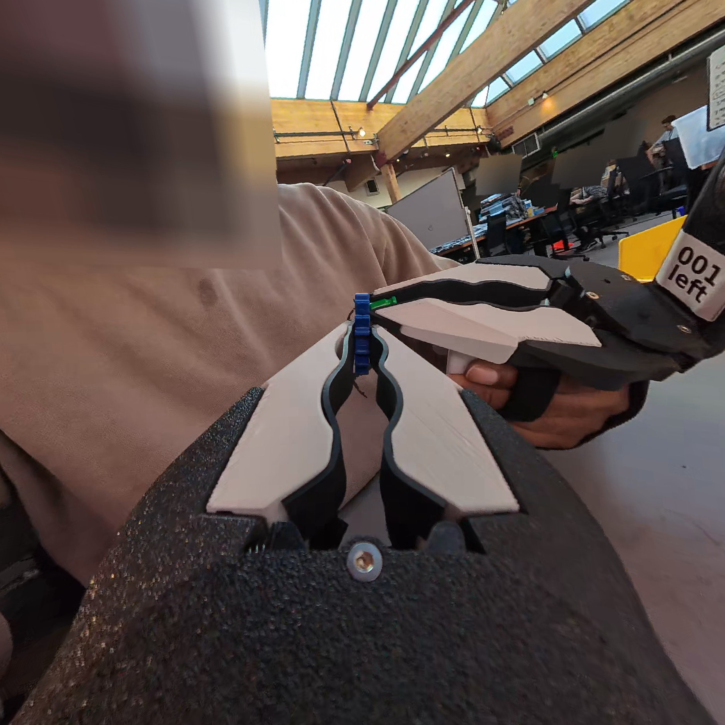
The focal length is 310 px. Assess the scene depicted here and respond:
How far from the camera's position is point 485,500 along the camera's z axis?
6.5 cm

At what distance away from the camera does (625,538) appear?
174 mm

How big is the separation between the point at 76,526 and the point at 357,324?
0.882 feet

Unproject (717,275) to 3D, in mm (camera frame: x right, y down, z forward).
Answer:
(161, -40, 141)

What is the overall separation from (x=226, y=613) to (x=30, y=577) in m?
0.310

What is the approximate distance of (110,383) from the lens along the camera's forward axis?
0.710ft

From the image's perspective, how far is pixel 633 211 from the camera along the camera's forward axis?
3.441 m

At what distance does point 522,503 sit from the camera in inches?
2.56

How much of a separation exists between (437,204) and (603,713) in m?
3.489

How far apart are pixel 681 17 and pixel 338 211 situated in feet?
26.163

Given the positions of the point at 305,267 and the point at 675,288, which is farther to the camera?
the point at 305,267

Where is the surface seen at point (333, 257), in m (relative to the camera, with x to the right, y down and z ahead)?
(-0.033, -0.120, 0.357)

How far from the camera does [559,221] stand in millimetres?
3969

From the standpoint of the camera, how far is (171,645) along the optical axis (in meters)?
0.043

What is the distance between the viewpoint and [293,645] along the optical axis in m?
0.043

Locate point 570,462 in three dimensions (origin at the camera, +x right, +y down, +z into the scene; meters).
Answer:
(0.158, 0.074, 0.238)

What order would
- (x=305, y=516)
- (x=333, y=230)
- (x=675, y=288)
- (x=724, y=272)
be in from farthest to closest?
(x=333, y=230) → (x=675, y=288) → (x=724, y=272) → (x=305, y=516)

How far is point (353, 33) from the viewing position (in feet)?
15.823

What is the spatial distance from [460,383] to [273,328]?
0.188 metres

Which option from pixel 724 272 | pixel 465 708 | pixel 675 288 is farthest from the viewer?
pixel 675 288

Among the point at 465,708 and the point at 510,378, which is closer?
the point at 465,708

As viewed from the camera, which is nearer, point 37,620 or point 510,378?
point 510,378

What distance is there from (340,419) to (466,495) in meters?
0.248
